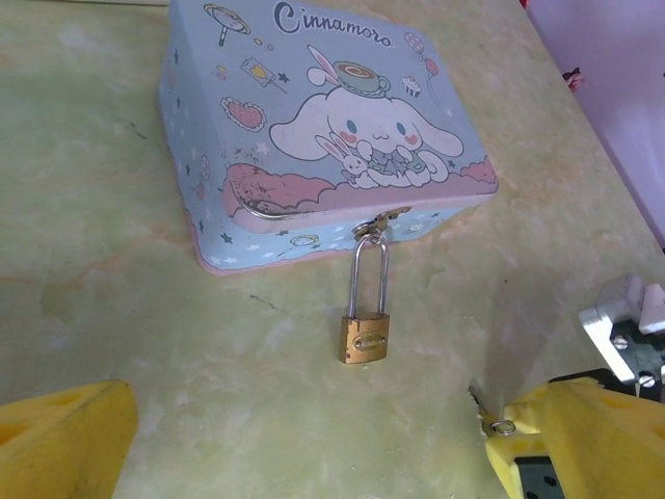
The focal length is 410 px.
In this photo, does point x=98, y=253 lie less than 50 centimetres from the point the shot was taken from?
Yep.
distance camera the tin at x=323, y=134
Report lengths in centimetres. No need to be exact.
19 centimetres.
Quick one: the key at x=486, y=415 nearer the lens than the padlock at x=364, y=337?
Nope.
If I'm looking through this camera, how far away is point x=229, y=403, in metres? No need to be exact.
0.20 metres.
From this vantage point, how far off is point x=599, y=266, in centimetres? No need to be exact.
43 centimetres.
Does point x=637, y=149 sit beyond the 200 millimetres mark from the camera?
Yep.
